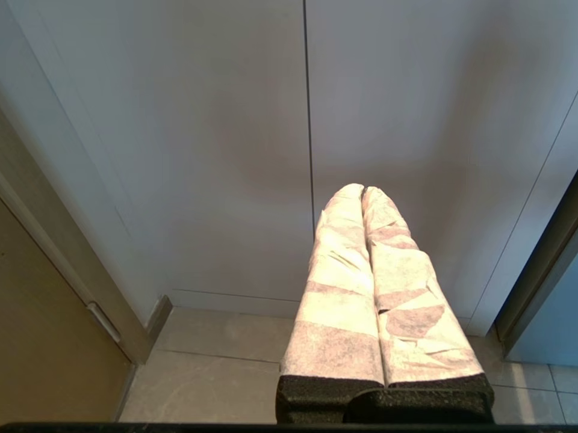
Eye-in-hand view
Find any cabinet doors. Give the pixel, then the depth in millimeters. x=241, y=150, 835 mm
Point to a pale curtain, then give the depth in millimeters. can't see any pale curtain
